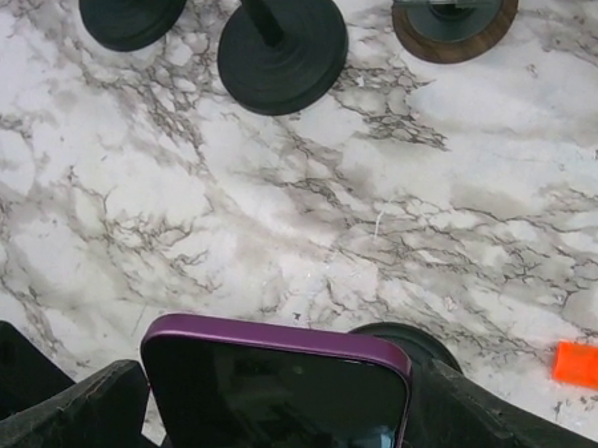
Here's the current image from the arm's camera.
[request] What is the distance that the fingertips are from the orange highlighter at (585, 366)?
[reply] About 0.263 m
